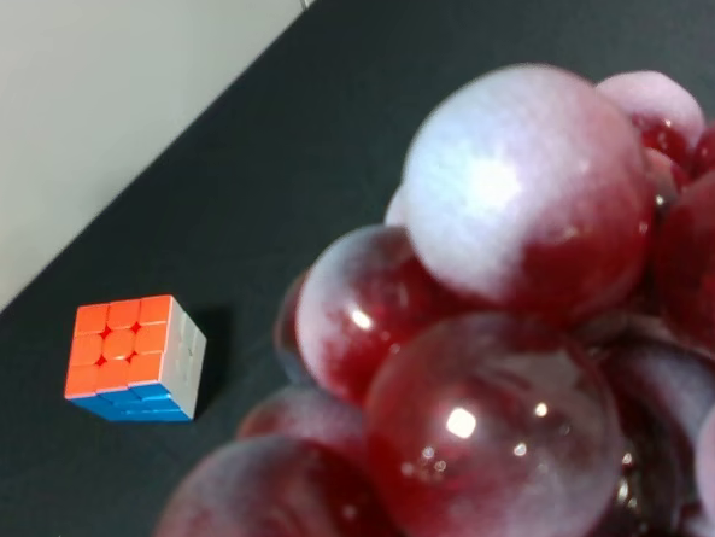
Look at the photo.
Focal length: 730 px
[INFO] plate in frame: No.
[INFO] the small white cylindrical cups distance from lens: Not visible.
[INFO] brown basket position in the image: No brown basket in this image.
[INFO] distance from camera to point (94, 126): 522 mm.
